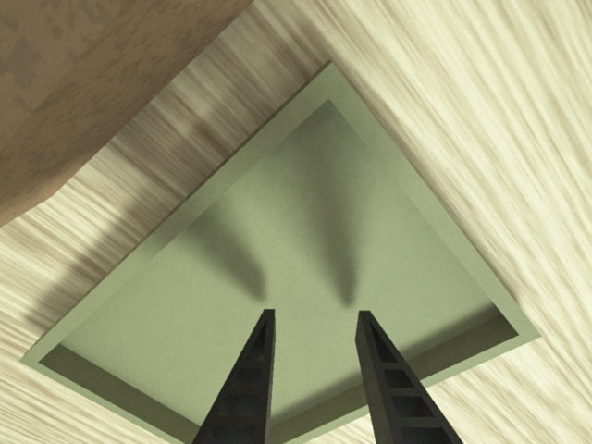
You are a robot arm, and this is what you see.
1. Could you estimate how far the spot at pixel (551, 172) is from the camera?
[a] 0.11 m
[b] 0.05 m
[a] 0.11 m
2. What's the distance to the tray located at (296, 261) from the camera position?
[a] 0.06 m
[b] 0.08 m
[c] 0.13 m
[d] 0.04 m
[c] 0.13 m
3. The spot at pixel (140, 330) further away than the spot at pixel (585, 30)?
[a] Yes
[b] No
[a] Yes
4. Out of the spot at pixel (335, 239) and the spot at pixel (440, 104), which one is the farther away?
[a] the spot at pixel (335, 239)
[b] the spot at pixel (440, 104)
[a] the spot at pixel (335, 239)
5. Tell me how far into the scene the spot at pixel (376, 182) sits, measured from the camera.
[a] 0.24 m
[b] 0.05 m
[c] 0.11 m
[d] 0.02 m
[c] 0.11 m
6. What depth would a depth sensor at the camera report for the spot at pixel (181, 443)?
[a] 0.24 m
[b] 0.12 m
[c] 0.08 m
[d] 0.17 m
[d] 0.17 m
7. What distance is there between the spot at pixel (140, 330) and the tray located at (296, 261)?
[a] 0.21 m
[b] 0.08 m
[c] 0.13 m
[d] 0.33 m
[b] 0.08 m
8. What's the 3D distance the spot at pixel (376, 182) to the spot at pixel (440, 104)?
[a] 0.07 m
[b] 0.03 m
[b] 0.03 m
